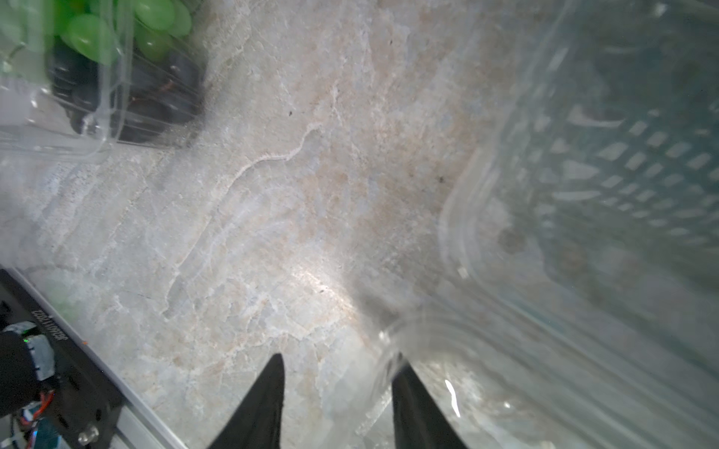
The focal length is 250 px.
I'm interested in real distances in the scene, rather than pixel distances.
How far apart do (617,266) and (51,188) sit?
0.363 metres

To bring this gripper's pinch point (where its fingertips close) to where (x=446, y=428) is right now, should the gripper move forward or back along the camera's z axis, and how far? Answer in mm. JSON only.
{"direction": "back", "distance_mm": 34}

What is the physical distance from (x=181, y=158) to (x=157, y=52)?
54 millimetres

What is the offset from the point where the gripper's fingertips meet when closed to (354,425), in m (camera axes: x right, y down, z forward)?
(0.003, 0.048, 0.037)

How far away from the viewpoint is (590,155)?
9.8 cm

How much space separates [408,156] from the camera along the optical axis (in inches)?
4.65

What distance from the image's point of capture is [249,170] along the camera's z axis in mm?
144

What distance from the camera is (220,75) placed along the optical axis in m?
0.147

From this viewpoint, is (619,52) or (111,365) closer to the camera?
(619,52)

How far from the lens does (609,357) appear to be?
0.325ft

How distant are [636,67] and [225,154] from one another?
0.188 m

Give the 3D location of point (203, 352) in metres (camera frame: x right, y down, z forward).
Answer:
(-0.092, 0.077, 0.162)

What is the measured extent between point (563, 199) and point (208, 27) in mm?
201

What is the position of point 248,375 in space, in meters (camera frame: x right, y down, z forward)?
(-0.060, 0.085, 0.152)

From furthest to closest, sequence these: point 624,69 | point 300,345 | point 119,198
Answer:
point 119,198, point 300,345, point 624,69

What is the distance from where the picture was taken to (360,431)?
0.131 metres

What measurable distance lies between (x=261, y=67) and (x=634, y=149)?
0.170m

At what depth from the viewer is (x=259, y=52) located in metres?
0.138

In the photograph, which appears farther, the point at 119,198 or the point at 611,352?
the point at 119,198

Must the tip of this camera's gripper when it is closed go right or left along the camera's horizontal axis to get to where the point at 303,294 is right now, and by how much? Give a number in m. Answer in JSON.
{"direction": "left", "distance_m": 0.025}

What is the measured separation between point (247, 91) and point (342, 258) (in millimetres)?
102

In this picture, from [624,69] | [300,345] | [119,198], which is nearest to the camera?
[624,69]

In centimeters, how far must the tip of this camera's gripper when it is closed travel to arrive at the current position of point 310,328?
4.7

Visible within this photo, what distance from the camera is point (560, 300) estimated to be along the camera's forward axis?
4.06 inches

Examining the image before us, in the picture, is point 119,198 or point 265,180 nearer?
point 265,180

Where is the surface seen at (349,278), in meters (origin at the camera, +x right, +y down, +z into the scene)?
(0.001, 0.026, 0.130)

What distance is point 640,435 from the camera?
9.7cm
